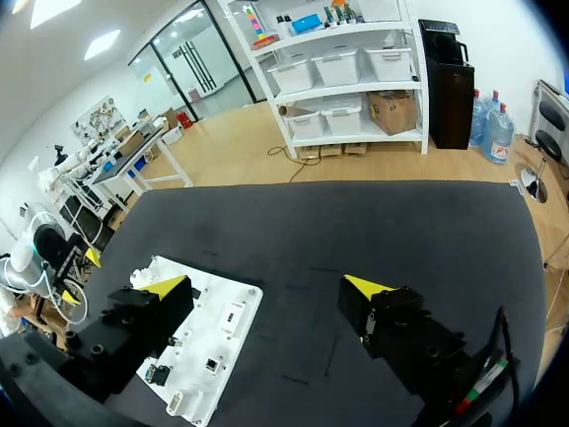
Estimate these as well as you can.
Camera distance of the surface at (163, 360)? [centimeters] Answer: 24.3 centimetres
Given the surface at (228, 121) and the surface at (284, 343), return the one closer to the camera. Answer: The surface at (284, 343)
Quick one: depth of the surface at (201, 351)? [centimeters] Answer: 24.5 centimetres
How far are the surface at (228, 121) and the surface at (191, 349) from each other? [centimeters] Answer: 321.2 centimetres
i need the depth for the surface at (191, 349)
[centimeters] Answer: 24.9 centimetres
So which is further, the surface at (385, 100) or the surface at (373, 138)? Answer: The surface at (373, 138)
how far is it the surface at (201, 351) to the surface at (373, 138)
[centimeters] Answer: 152.9 centimetres
